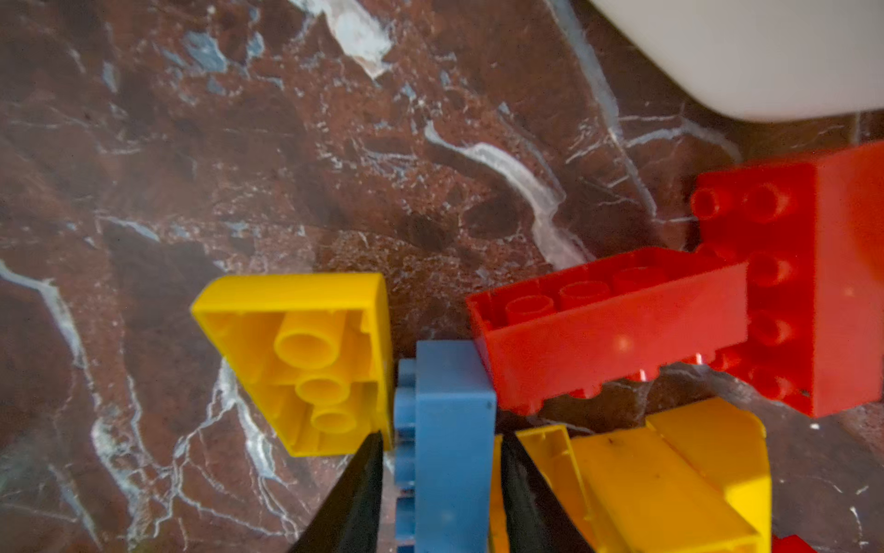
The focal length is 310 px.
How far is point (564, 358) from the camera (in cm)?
7.3
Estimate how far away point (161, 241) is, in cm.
9.1
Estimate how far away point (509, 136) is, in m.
0.09
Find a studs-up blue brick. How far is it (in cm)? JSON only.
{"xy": [446, 400], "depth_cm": 7.2}
